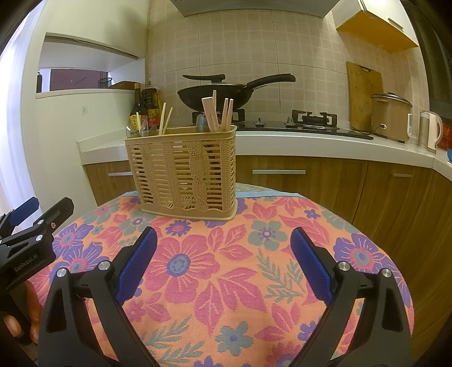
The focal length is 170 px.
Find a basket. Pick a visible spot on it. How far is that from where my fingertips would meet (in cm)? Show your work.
Where the fingertips would meet: at (226, 231), depth ≈ 12.9 cm
Basket: at (182, 170), depth ≈ 25.4 cm
Ahead = object depth - fingertip depth = 25.4 - 12.9 = 12.5 cm
Right of the fingertips ≈ -6.4 cm
Down from the fingertips ≈ -5.7 cm
Total distance = √(ahead² + right² + down²) = √(12.5² + (-6.4)² + (-5.7)²) = 15.2 cm
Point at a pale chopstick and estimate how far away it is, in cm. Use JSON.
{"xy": [162, 117], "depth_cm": 28.8}
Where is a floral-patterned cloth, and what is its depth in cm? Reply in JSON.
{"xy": [223, 293], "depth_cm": 16.2}
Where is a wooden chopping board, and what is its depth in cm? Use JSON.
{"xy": [360, 91], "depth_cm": 71.7}
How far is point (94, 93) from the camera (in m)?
0.51
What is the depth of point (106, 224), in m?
0.27
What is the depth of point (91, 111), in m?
0.51
